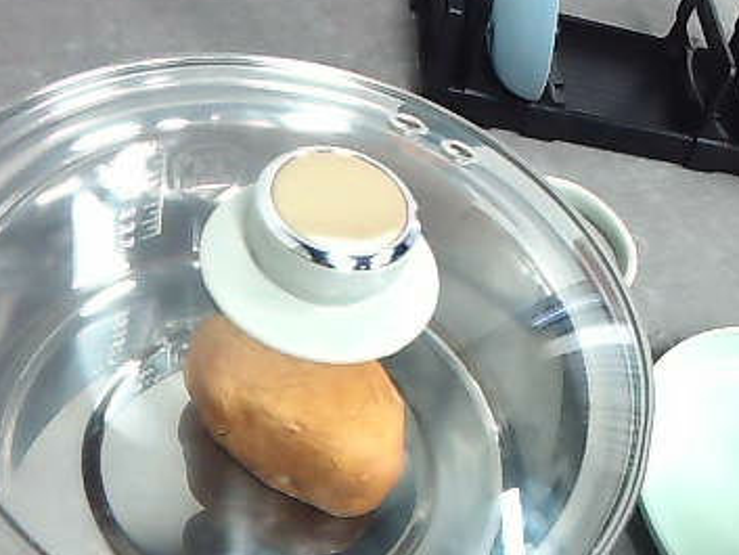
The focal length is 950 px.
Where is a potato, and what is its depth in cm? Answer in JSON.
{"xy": [317, 428], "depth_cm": 33.7}
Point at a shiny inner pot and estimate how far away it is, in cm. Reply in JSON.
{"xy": [36, 373], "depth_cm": 35.3}
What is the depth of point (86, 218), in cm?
34.8
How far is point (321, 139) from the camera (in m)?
0.380
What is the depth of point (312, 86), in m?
0.377
